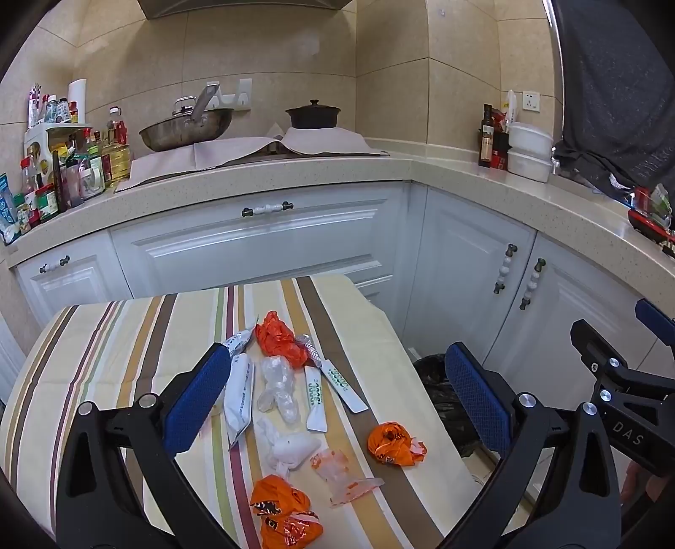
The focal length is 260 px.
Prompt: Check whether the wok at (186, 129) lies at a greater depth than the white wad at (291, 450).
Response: yes

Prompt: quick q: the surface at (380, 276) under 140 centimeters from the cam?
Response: yes

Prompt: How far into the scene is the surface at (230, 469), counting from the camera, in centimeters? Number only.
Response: 19.7

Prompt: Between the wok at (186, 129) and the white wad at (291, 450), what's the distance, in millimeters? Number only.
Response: 738

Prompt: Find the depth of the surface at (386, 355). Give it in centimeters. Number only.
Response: 35.0

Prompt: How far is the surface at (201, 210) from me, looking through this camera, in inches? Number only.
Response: 19.6

